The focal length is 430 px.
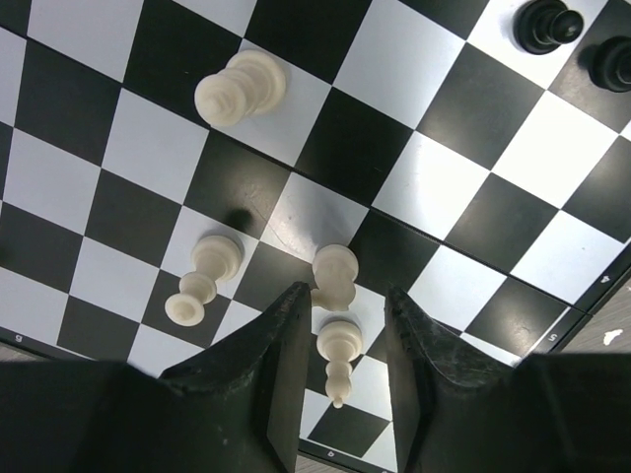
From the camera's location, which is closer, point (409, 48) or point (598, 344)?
point (409, 48)

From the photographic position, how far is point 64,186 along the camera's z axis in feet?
0.55

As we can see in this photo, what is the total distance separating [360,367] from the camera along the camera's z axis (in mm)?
193

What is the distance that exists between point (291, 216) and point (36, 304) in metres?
0.12

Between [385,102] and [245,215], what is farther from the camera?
[245,215]

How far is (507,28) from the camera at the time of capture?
0.416ft

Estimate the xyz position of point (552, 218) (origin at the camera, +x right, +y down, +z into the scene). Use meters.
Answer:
(0.089, -0.007, 0.153)

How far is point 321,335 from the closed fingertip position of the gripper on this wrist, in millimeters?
40

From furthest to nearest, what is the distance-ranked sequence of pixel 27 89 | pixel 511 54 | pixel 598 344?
pixel 598 344 → pixel 27 89 → pixel 511 54

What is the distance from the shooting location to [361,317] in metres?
0.18

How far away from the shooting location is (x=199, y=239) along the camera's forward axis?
0.17 m

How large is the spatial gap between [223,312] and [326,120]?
93mm

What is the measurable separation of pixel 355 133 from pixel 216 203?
0.06m

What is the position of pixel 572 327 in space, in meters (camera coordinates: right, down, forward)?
(0.110, 0.039, 0.173)

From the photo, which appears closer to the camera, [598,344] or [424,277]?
[424,277]

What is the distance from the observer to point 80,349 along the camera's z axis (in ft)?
0.67

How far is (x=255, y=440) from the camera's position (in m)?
0.07

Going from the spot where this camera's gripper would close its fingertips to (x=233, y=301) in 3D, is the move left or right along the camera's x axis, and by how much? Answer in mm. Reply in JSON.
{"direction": "left", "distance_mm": 45}

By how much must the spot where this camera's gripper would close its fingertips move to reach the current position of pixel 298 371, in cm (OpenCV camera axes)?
(-1.5, 1.7, -3.7)

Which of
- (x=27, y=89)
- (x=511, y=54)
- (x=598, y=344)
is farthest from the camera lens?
(x=598, y=344)

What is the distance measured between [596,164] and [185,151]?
5.75 inches

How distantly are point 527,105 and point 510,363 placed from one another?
0.11 m

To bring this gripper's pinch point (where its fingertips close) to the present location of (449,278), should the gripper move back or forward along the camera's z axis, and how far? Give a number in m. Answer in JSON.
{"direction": "forward", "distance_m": 0.019}

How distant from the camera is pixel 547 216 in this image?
0.500 ft

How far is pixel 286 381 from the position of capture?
0.312ft

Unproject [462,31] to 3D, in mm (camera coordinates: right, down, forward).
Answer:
(46, -64, 129)

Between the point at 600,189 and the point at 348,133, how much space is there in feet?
0.31
